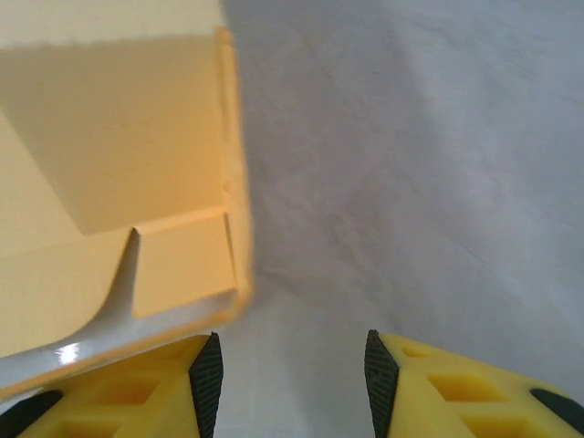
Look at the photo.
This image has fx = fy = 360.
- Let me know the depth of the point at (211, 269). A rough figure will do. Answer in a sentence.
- It's 15cm away.
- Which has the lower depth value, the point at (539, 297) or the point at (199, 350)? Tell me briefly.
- the point at (199, 350)
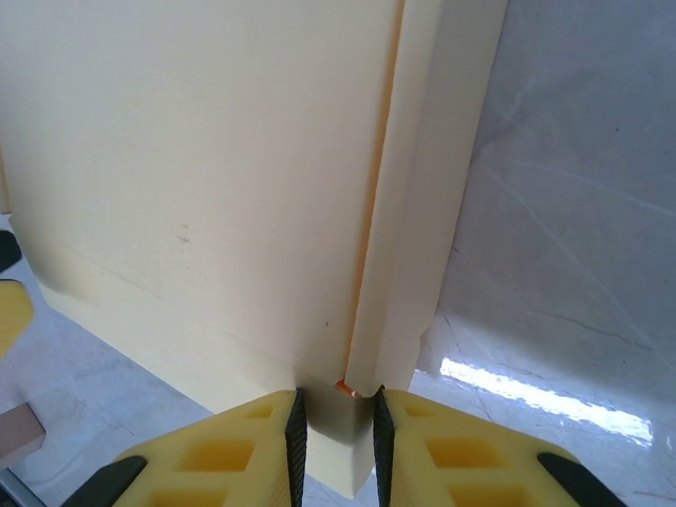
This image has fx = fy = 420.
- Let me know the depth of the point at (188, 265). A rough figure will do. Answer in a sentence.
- It's 10cm away.
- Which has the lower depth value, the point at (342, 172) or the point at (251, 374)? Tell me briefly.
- the point at (342, 172)
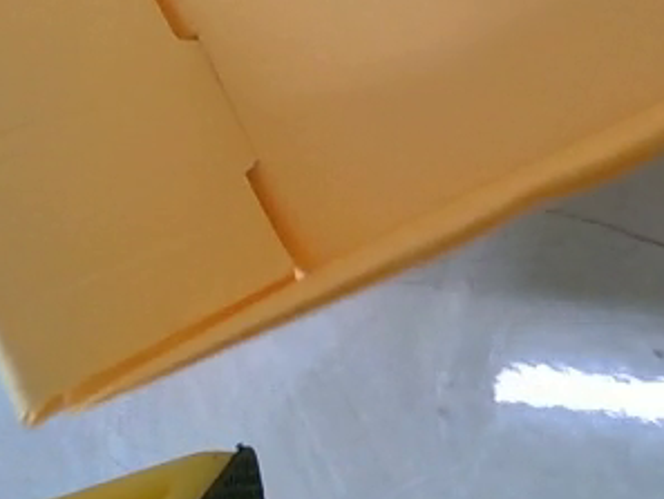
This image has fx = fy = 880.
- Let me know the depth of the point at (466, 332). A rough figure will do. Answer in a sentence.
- It's 11cm away.
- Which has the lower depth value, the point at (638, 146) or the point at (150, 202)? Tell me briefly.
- the point at (638, 146)
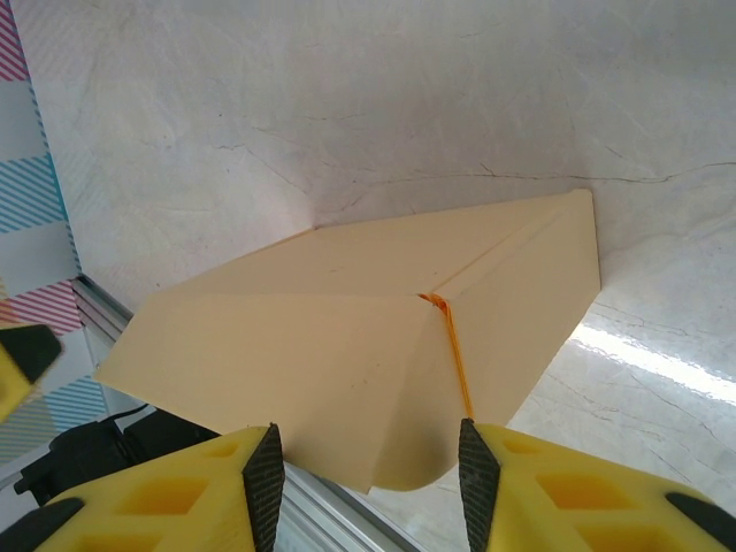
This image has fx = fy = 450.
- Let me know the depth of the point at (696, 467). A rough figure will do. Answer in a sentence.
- It's 17cm away.
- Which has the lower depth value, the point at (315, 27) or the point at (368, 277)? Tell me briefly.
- the point at (368, 277)
